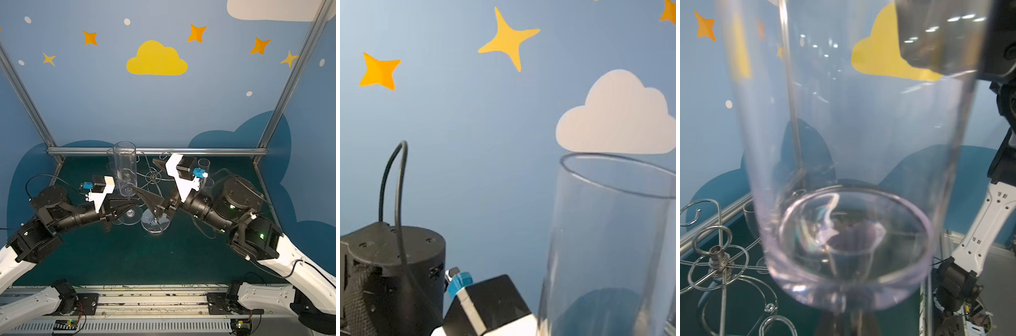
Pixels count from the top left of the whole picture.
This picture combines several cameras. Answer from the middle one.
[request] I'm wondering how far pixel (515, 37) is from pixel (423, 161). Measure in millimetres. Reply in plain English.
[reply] A string stretched from pixel (423, 161) to pixel (515, 37) would measure 255 mm.
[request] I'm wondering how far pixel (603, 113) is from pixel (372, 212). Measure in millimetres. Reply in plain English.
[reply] A string stretched from pixel (372, 212) to pixel (603, 113) would measure 456 mm.
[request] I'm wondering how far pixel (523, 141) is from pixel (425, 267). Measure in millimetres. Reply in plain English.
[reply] A string stretched from pixel (425, 267) to pixel (523, 141) would measure 500 mm.
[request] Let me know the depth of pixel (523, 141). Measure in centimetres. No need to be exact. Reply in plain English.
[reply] Looking through the camera, pixel (523, 141) is about 74 cm away.
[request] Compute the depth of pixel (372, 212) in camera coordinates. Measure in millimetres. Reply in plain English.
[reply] The distance between the lens and pixel (372, 212) is 690 mm.
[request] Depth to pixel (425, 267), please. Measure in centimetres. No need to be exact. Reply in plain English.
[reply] The camera is separated from pixel (425, 267) by 25 cm.
